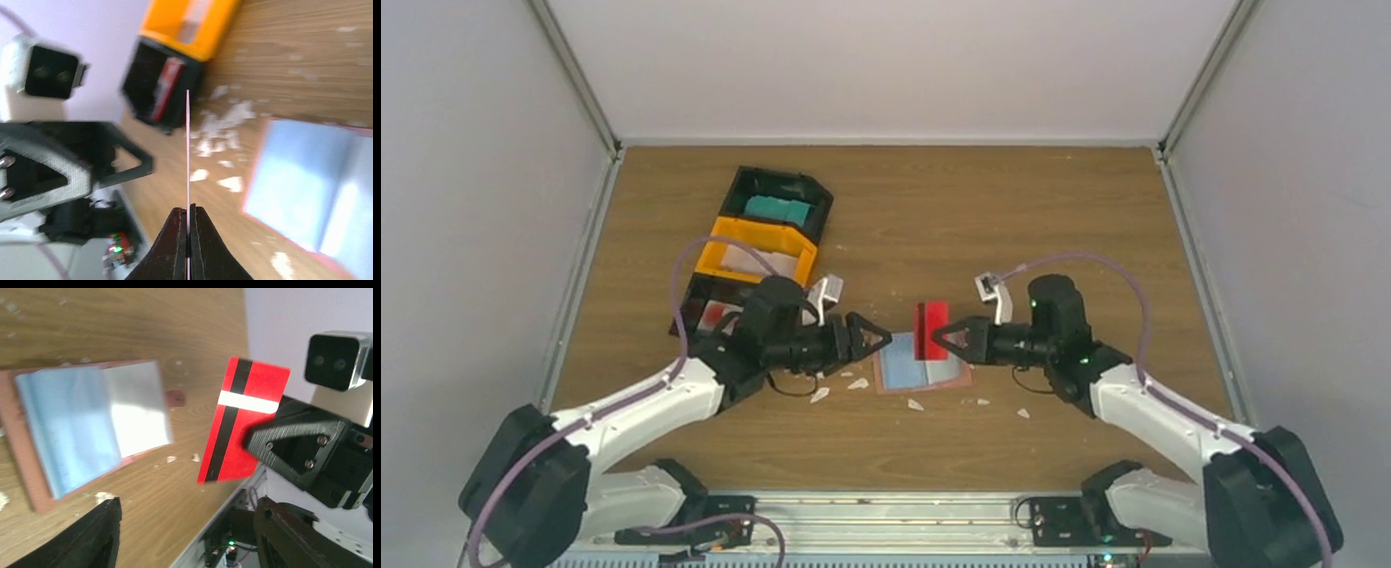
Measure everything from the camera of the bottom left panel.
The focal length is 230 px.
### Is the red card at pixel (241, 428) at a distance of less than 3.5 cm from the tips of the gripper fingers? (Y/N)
N

